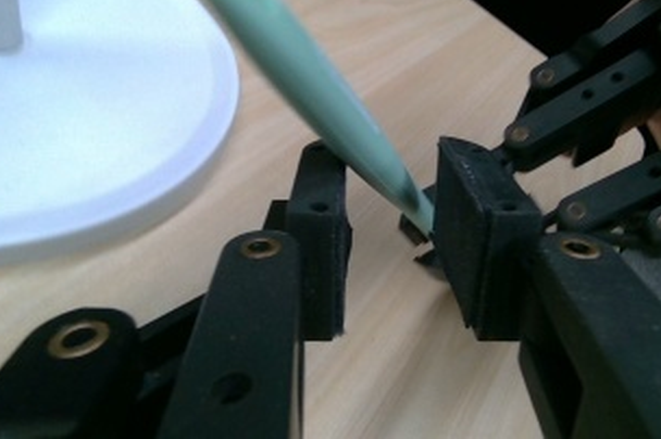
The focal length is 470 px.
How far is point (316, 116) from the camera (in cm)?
9.0
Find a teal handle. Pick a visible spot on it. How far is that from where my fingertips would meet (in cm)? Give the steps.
Where the fingertips would meet: pixel (401, 209), depth ≈ 11.4 cm
Teal handle: pixel (279, 44), depth ≈ 8.0 cm
Forward = object depth - fingertip depth = 8.0 - 11.4 = -3.4 cm
Right of the fingertips ≈ -2.3 cm
Down from the fingertips ≈ -3.0 cm
Total distance = √(forward² + right² + down²) = √((-3.4)² + (-2.3)² + (-3.0)²) = 5.1 cm
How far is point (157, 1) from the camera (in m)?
0.26
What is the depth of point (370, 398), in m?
0.18
